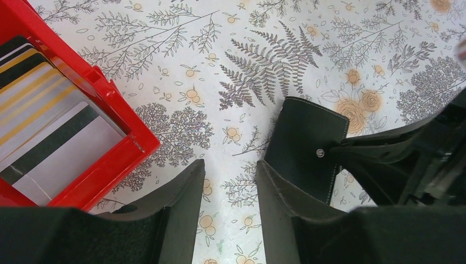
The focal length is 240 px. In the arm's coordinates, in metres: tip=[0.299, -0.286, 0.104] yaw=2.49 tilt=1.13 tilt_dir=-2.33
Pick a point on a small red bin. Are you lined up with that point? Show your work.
Small red bin: at (21, 22)
Where the gripper would land if lowered vertically: (210, 175)
Offset right in the picture: about -0.142 m
Offset up in the picture: about 0.094 m
Picture right, in the arm's axes = (cos(yaw), sin(yaw)) = (cos(2.49), sin(2.49)) = (-0.795, 0.606)
Picture up, in the arm's axes = (-sin(yaw), cos(yaw)) = (-0.606, -0.795)
Move = offset right * picture right + offset up * picture up = -0.142 * (-0.795, 0.606) + 0.094 * (-0.606, -0.795) = (0.056, -0.161) m
New position = tip + move = (0.299, -0.286) + (0.056, -0.161) = (0.355, -0.447) m
Length of the move = sqrt(0.056^2 + (-0.161)^2) = 0.170 m
Lined up (within 0.02 m)? 0.170 >= 0.02, so no
